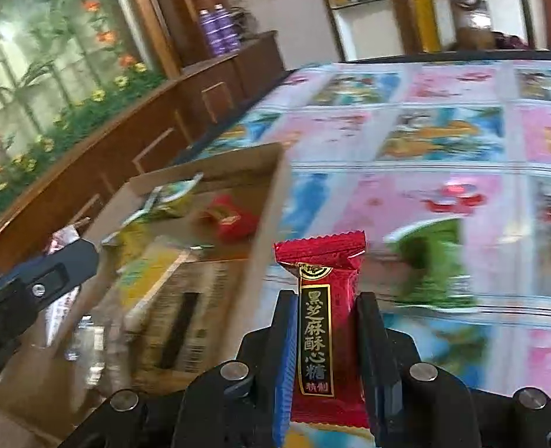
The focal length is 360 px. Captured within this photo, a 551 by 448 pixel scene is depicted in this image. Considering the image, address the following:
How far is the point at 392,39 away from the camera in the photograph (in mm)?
1348

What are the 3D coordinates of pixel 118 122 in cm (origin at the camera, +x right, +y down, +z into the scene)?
(-53.7, -33.1, 110.4)

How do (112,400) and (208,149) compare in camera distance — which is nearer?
(112,400)

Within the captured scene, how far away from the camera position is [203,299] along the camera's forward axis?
23.1 cm

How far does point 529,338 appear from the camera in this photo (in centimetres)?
14.9

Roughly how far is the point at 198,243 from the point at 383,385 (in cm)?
26.0

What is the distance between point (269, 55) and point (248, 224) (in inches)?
59.91

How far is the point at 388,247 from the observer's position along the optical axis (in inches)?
9.54

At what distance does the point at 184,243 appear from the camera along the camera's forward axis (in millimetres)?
290

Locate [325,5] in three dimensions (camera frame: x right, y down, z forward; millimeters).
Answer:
(177, -870, 1243)

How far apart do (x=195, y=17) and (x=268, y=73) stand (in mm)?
444

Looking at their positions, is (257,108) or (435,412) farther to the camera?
(257,108)

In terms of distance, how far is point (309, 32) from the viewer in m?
1.55

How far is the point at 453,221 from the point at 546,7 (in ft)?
4.89

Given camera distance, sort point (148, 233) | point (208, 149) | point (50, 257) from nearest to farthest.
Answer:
point (50, 257)
point (148, 233)
point (208, 149)

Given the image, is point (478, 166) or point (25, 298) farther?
point (478, 166)

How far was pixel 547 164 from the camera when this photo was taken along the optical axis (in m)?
0.24

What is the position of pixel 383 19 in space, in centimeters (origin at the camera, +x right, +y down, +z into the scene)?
(43.7, -87.0, 130.8)

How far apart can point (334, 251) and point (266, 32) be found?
175.9 centimetres

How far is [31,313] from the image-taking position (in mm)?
116

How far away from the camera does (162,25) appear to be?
1249mm

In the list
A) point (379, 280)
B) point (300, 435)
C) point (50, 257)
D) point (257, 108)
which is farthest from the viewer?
point (257, 108)

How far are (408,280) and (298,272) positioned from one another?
11.6 centimetres
